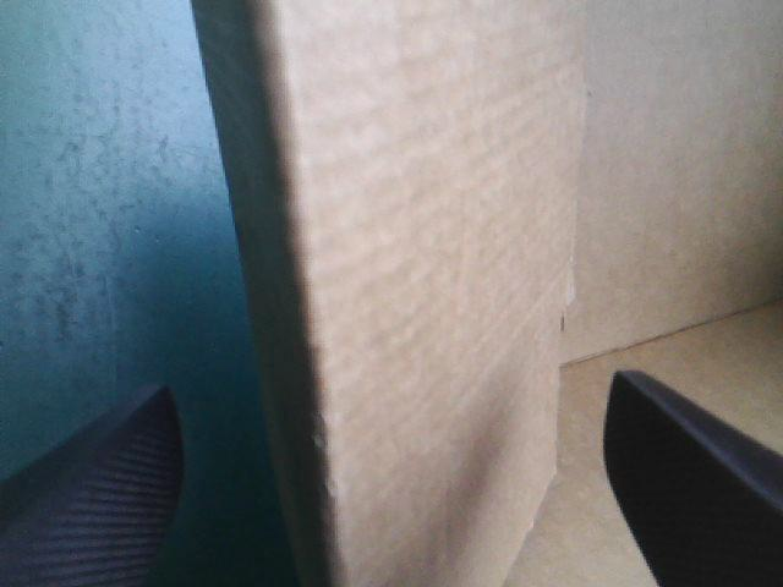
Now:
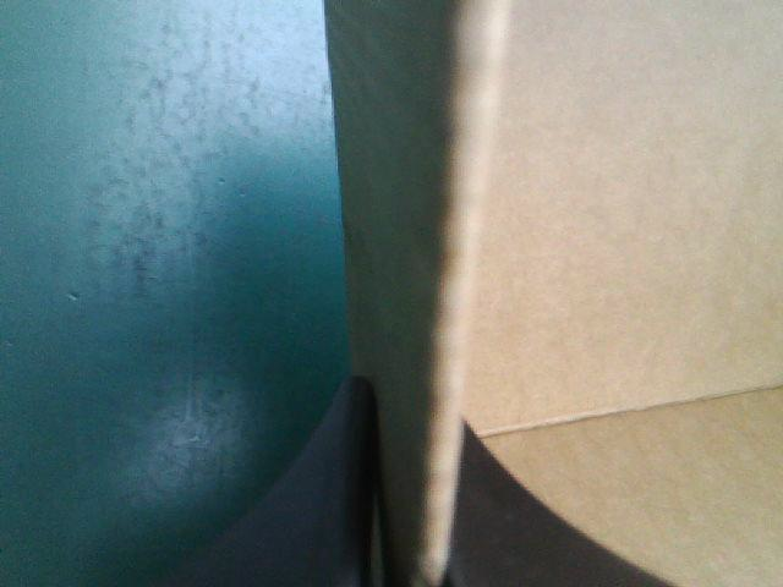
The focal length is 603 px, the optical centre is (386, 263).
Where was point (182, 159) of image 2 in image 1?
[99, 212]
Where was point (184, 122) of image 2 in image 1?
[99, 179]
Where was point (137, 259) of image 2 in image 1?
[60, 306]
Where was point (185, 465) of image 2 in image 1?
hidden
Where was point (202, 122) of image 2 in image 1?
[116, 178]
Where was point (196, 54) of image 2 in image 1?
[107, 118]
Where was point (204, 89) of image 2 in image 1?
[117, 149]
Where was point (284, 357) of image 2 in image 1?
[206, 386]
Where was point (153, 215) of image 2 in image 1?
[74, 265]
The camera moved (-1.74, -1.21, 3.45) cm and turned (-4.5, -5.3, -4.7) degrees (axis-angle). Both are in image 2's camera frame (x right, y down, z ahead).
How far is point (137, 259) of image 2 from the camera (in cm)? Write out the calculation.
In image 1: (60, 306)
Lens distortion: small
Corrected for the turn = (60, 306) rotated by (4.5, 5.3, 4.7) degrees = (129, 234)
Parallax in y = 234 - 259 = -25 px
Pixels from centre = 234 - 263 = -29 px
Depth = (focal length * move down - pixels from centre * move ahead) / parallax = (603 * (-1.21) - (-29) * 3.45) / (-25) = (-729.63 - (-100.05)) / (-25) = -629.58 / (-25) = 25.2 cm
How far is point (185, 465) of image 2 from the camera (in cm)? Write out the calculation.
In image 1: hidden, so can't triangulate
Estimated depth ≈ 25.8 cm
